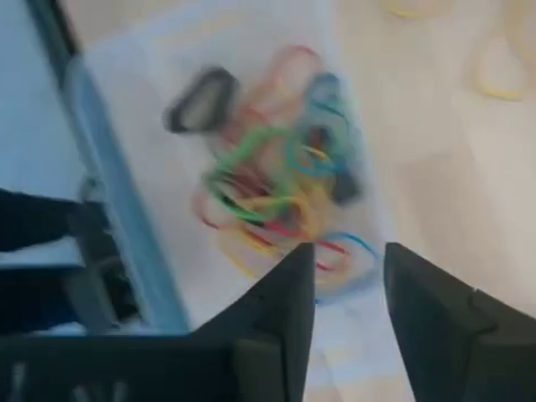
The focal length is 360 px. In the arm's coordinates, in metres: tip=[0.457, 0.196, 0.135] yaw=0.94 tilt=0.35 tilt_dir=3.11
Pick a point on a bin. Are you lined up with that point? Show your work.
Bin: at (130, 67)
Where the gripper would land: (365, 212)
Offset right in the image ~ -0.170 m
Offset up in the image ~ 0.104 m
Image right, in the arm's axes = (cos(yaw), sin(yaw)) = (cos(0.94), sin(0.94)) = (0.590, 0.808)
Image up, in the arm's axes = (-sin(yaw), cos(yaw)) = (-0.808, 0.590)
Move = offset right * image right + offset up * image up = -0.170 * (0.590, 0.808) + 0.104 * (-0.808, 0.590) = (-0.184, -0.076) m
New position = tip + move = (0.457, 0.196) + (-0.184, -0.076) = (0.273, 0.120) m
Length of the move = sqrt((-0.184)**2 + (-0.076)**2) = 0.199 m
Lined up (within 0.02 m)? 0.199 >= 0.02, so no
